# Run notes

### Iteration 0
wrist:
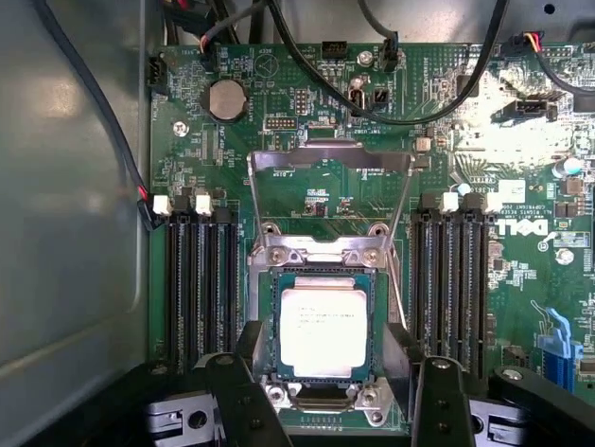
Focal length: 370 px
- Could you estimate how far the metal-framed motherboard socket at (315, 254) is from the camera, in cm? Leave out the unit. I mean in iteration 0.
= 18.5

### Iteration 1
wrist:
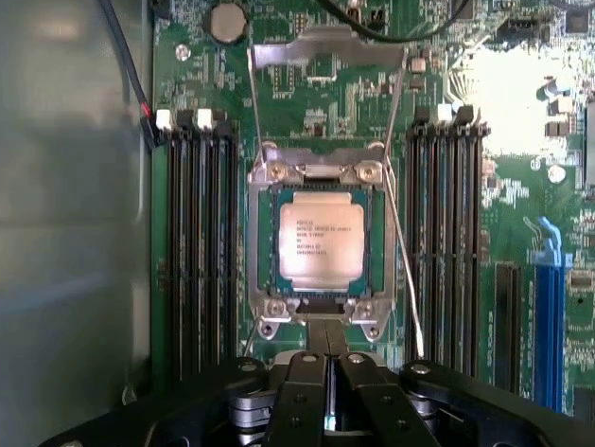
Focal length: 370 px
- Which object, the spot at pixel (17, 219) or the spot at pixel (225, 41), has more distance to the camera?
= spot at pixel (225, 41)
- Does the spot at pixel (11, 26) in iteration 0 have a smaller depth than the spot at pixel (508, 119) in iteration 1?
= yes
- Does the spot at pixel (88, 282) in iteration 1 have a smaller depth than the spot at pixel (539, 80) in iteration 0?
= yes
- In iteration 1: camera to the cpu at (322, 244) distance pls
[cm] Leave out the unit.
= 18.8
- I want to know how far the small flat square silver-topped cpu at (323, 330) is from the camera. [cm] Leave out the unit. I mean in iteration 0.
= 18.2
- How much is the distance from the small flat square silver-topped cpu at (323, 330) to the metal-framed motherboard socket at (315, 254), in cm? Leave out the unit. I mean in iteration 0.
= 3.8
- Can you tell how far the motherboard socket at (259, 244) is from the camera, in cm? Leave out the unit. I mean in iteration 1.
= 19.4
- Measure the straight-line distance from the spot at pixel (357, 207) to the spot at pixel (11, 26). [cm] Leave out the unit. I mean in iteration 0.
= 14.8
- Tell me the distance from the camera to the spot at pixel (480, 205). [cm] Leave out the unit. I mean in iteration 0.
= 16.9
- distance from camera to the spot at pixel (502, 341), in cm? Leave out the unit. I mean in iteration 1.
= 18.9
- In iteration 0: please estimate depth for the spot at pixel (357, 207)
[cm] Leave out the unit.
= 19.0
